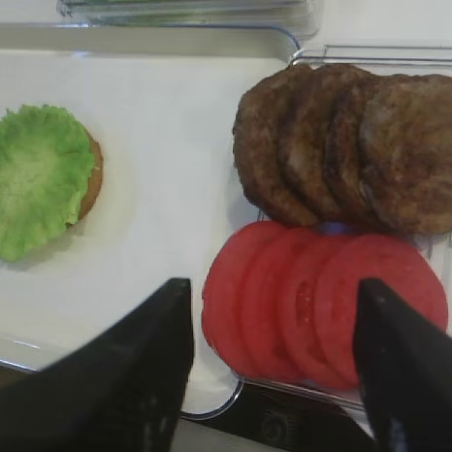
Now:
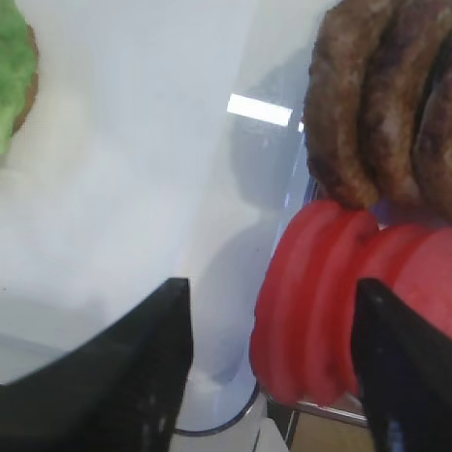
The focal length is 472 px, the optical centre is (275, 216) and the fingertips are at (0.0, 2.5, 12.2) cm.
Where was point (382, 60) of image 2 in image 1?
[285, 118]
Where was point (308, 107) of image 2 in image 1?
[235, 155]
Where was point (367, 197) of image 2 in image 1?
[302, 216]
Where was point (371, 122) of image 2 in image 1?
[282, 160]
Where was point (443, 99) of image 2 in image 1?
[333, 136]
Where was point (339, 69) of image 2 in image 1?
[247, 127]
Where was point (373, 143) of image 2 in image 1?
[287, 174]
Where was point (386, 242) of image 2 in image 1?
[316, 248]
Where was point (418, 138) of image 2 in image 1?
[325, 167]
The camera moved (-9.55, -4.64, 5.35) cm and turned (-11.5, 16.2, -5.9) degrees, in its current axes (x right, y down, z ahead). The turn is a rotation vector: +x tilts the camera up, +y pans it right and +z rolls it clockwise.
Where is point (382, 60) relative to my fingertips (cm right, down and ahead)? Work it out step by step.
Match in image 1: (285, 118)
Lens distortion: small
With the camera's turn undone = (285, 118) rotated by (11.5, -16.2, 5.9) degrees = (161, 2)
Parallax in x = 161 - 382 = -221 px
Pixels from centre = 161 - 275 = -114 px
Depth = (focal length * move right - pixels from centre * move ahead) / parallax = (472 * (-9.55) - (-114) * 5.35) / (-221) = (-4507.6 - (-609.9)) / (-221) = -3897.7 / (-221) = 17.6 cm
Right of the camera = (x - centre x) * depth / focal length = (382 - 275) * 17.6 / 472 = 4.0 cm
Down from the camera = (y - centre y) * depth / focal length = (60 - 216) * 17.6 / 472 = -5.8 cm
From the fingertips = (right, down, depth) - fingertips = (4.0, -5.8, 17.6) - (0.0, 2.5, 12.2) = (4.0, -8.3, 5.4) cm
Would closing now pinch that exact spot? no
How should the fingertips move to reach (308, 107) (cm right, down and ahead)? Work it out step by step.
Match in image 1: (235, 155)
Lens distortion: small
With the camera's turn undone = (235, 155) rotated by (11.5, -16.2, 5.9) degrees = (100, 35)
Parallax in x = 100 - 308 = -208 px
Pixels from centre = 100 - 275 = -175 px
Depth = (focal length * move right - pixels from centre * move ahead) / parallax = (472 * (-9.55) - (-175) * 5.35) / (-208) = (-4507.6 - (-936.25)) / (-208) = -3571.35 / (-208) = 17.2 cm
Right of the camera = (x - centre x) * depth / focal length = (308 - 275) * 17.2 / 472 = 1.2 cm
Down from the camera = (y - centre y) * depth / focal length = (107 - 216) * 17.2 / 472 = -4.0 cm
From the fingertips = (right, down, depth) - fingertips = (1.2, -4.0, 17.2) - (0.0, 2.5, 12.2) = (1.2, -6.5, 5.0) cm
Would closing now pinch that exact spot? no
